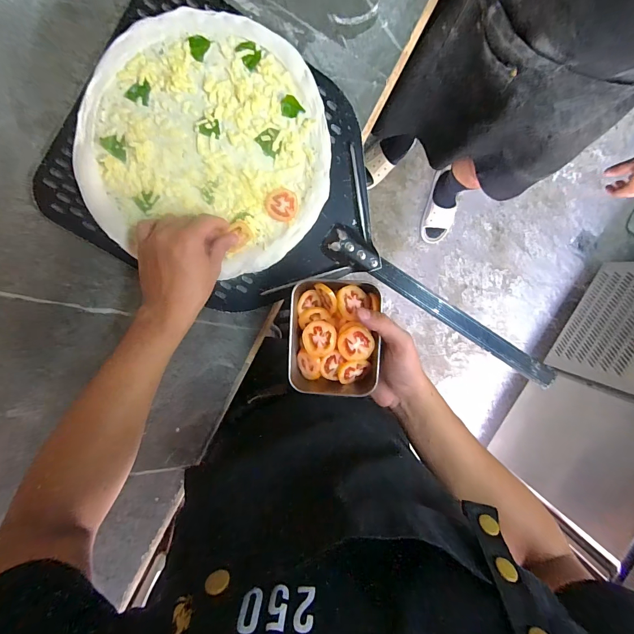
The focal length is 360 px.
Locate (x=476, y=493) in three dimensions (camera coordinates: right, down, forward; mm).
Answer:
(182, 202, 407)

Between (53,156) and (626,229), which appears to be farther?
(626,229)

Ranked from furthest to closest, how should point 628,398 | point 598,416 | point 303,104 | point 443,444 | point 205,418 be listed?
point 598,416 → point 628,398 → point 205,418 → point 303,104 → point 443,444

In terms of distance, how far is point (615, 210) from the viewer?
1.519 m

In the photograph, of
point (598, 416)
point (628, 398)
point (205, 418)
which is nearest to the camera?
point (205, 418)

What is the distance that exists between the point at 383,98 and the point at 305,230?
8.48 inches

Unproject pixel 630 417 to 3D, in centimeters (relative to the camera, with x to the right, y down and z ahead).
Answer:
(108.9, 34.8, 123.6)

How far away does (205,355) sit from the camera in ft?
1.697

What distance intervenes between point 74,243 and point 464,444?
562 mm

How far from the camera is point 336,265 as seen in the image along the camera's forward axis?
1.672ft

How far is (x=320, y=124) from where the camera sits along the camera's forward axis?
481 mm

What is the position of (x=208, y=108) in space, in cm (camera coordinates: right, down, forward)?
(-14.1, -27.2, 46.4)

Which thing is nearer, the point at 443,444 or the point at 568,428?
the point at 443,444

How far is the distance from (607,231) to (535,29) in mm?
1460

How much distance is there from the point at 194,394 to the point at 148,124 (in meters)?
0.369

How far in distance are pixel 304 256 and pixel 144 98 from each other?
0.284m

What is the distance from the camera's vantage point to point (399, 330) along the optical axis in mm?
390

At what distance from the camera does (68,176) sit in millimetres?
452

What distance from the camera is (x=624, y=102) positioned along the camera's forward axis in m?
0.534

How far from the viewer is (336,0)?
47.0 cm

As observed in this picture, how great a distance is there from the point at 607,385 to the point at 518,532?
1.162 m

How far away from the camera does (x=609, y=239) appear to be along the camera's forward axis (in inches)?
61.22

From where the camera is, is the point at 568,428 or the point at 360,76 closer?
the point at 360,76
